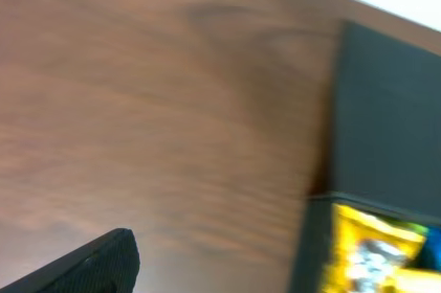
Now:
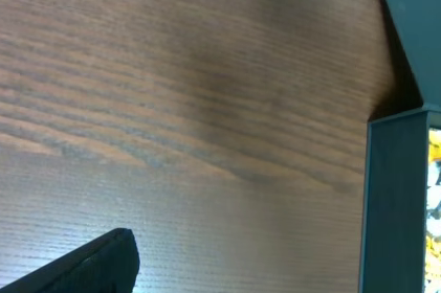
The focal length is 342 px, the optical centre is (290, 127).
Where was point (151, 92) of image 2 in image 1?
[128, 178]
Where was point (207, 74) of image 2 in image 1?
[175, 164]
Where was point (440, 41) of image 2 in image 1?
[372, 140]
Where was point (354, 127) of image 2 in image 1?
[299, 208]
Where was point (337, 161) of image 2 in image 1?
[282, 238]
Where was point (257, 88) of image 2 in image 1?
[216, 175]
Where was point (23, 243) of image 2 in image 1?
out of view
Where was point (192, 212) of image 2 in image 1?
[151, 280]
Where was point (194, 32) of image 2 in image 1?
[167, 129]
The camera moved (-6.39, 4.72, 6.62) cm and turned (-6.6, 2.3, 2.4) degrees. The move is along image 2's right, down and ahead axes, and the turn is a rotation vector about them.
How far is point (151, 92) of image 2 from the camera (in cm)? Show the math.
In image 1: (128, 178)
Lens distortion: small
With the camera's turn undone = (128, 178) rotated by (6.6, -2.3, -2.4) degrees = (114, 146)
Shift in y = 146 - 92 = 54 px
Pixels from centre = 146 - 127 = 19 px
Depth = (focal length * move down - pixels from centre * move ahead) / shift = (342 * 4.72 - 19 * 6.62) / 54 = (1614.24 - 125.78) / 54 = 1488.46 / 54 = 27.6 cm
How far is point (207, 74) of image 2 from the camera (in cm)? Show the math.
In image 1: (175, 164)
Lens distortion: small
With the camera's turn undone = (175, 164) rotated by (6.6, -2.3, -2.4) degrees = (161, 130)
Shift in y = 130 - 74 = 56 px
Pixels from centre = 130 - 127 = 3 px
Depth = (focal length * move down - pixels from centre * move ahead) / shift = (342 * 4.72 - 3 * 6.62) / 56 = (1614.24 - 19.86) / 56 = 1594.38 / 56 = 28.5 cm
